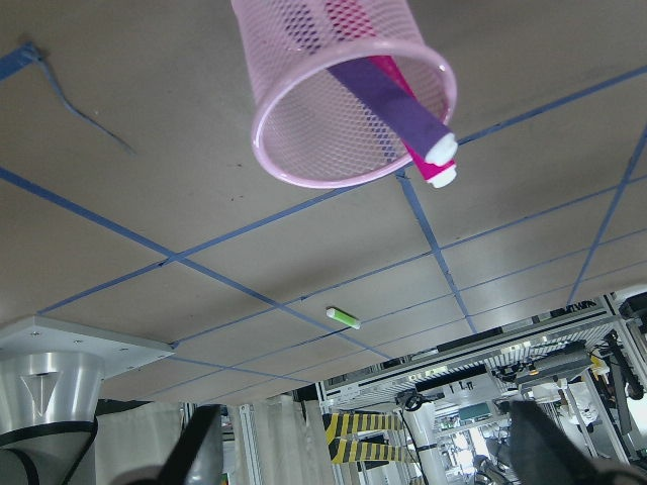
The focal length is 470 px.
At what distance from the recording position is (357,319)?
862 millimetres

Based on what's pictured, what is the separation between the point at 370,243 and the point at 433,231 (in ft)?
0.265

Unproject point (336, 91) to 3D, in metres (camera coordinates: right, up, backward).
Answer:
(0.005, 0.080, -0.245)

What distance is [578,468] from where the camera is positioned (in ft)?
0.360

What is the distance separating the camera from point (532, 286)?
94.2 cm

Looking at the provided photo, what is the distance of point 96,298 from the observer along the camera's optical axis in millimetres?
530

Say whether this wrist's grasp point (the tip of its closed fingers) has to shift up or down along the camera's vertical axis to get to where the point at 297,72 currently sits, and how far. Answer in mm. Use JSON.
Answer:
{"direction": "up", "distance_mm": 119}

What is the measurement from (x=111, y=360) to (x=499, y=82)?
64.4 cm

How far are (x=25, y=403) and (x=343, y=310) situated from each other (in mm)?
463

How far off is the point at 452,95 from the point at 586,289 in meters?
1.048

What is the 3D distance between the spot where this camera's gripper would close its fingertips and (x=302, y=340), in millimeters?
757

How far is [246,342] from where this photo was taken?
83.0cm

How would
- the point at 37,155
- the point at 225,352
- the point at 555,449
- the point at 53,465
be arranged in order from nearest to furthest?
the point at 555,449
the point at 37,155
the point at 53,465
the point at 225,352

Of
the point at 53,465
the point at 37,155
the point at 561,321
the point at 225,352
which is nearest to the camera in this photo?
the point at 37,155

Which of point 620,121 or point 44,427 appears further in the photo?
point 44,427

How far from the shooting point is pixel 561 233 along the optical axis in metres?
0.687

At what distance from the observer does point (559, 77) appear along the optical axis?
1.176 feet

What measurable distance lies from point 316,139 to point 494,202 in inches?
14.10

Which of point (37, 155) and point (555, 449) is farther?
point (37, 155)

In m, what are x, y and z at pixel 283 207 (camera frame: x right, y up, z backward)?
(-0.040, 0.035, -0.443)

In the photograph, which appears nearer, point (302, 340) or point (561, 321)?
point (302, 340)

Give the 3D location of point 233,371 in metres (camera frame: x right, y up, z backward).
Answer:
(-0.200, -0.273, -1.009)

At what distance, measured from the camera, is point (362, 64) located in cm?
19.0

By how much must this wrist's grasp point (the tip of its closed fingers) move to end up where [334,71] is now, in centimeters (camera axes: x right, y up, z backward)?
(-0.9, 13.0, -3.6)

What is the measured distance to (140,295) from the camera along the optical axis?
0.548 m

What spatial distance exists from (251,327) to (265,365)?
296 millimetres

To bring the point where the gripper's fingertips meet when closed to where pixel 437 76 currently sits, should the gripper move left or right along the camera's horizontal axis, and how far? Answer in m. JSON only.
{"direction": "right", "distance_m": 0.032}
